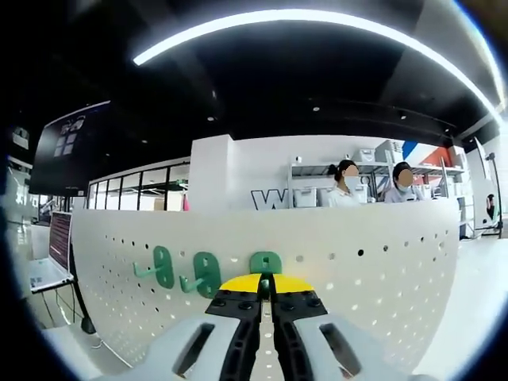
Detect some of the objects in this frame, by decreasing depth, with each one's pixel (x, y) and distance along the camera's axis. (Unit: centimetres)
- metal shelf: [378, 168]; 214.7 cm
- white storage bin: [363, 155]; 209.4 cm
- white storage bin: [305, 198]; 197.9 cm
- white storage bin: [361, 192]; 191.9 cm
- green hook: [261, 262]; 12.1 cm

